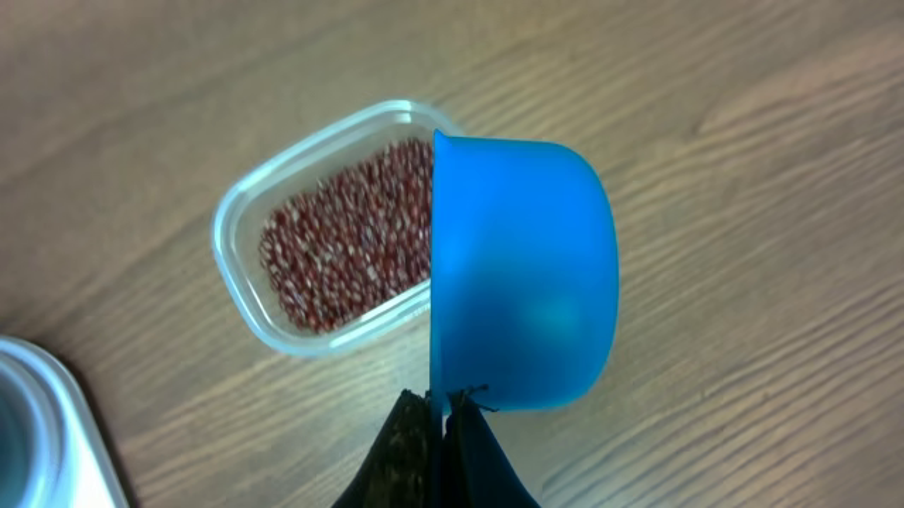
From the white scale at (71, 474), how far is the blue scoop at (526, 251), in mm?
About 355 millimetres
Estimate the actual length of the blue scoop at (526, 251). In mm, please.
About 66 millimetres
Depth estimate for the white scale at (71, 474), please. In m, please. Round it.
About 0.29 metres
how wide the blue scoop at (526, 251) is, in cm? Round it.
About 4 centimetres
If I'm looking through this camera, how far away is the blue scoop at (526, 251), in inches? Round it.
About 4 inches
